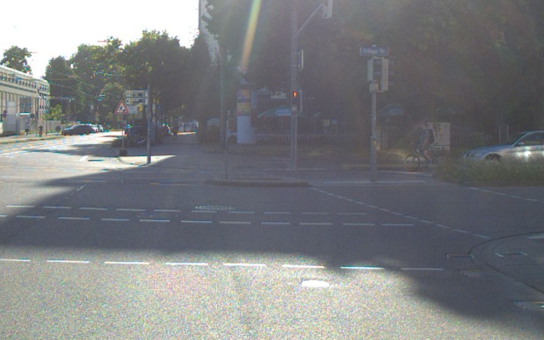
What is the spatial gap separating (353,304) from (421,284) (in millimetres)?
1590

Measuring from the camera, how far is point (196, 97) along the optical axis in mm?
72409

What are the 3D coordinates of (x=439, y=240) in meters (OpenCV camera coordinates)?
(2.46, 0.98, 14.34)

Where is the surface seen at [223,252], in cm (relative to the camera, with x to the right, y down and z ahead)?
(-63, 101, 1242)

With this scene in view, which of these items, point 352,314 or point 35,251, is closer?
point 352,314

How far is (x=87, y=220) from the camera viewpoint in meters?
16.1

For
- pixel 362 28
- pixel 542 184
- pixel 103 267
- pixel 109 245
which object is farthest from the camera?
pixel 362 28

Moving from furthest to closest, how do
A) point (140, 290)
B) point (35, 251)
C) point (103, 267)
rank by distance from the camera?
point (35, 251) → point (103, 267) → point (140, 290)

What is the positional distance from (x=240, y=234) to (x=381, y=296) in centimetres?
521

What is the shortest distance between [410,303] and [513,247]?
4682 millimetres

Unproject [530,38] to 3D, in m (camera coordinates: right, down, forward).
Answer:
(11.68, -5.67, 43.97)

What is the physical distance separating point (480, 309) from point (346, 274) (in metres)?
2.23

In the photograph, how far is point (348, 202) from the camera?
20.3 m

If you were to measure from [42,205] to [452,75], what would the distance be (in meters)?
29.2

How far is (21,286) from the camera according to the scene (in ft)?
30.6

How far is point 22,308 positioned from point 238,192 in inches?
553

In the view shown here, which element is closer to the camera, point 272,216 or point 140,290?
point 140,290

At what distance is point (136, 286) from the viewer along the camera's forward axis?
9540 millimetres

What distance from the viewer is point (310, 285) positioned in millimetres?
9953

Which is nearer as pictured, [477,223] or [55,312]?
[55,312]

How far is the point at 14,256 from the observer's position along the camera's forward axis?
37.6ft

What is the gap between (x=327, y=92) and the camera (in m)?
48.6

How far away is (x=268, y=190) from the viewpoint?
23.1 meters
